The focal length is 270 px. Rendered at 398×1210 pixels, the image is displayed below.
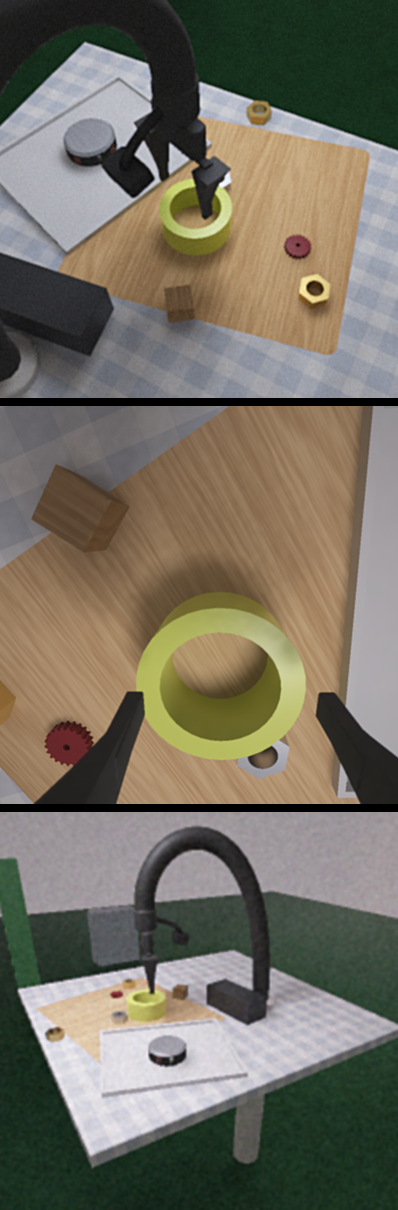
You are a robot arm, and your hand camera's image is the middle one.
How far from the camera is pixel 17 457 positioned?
188 mm

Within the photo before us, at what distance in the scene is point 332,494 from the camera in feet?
0.583

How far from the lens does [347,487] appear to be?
17.6 centimetres

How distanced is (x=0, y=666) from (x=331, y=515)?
0.285 meters

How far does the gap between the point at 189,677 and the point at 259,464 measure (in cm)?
16.6

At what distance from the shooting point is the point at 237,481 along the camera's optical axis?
18.1 centimetres

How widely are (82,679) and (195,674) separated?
0.314 feet

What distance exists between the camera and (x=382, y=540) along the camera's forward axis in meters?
0.179

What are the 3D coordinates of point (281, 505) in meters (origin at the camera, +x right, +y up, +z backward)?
(0.057, 0.069, -0.182)

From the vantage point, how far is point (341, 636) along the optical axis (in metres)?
0.201

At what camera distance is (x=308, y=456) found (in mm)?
173

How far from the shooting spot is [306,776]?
0.234m

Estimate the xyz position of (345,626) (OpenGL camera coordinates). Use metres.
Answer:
(0.111, -0.017, -0.198)

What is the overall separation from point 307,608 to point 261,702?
77 millimetres

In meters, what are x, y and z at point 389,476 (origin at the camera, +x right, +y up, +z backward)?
(0.125, 0.084, -0.170)

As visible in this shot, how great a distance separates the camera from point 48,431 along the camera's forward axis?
0.183 meters
